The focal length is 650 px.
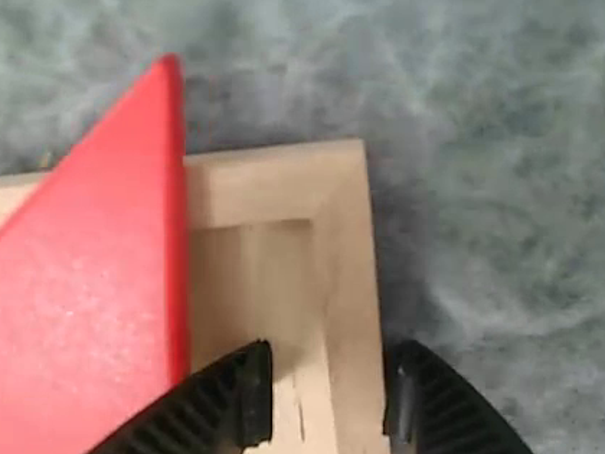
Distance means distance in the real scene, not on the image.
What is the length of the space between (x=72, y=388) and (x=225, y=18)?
0.225 feet

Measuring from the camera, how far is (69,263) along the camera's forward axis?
10.8 centimetres

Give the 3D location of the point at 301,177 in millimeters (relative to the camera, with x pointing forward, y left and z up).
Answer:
(104, 0, 8)

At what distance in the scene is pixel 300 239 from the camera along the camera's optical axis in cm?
11.4

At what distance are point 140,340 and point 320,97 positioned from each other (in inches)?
2.02

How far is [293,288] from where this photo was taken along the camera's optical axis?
0.384 ft

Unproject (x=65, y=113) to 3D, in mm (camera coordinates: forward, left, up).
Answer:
(109, 39, 19)

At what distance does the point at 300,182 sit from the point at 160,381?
4.3cm

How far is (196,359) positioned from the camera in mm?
123

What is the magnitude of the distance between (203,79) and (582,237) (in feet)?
0.227

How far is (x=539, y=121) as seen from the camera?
10.6 cm

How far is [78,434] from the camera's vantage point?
118 millimetres

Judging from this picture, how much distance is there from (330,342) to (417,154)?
3.5 centimetres

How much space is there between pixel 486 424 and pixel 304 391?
0.123ft

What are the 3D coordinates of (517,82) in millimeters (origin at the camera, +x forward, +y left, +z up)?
(104, -34, 23)

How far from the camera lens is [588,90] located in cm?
10.4

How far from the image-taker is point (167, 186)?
0.338 ft

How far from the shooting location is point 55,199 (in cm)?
10.5
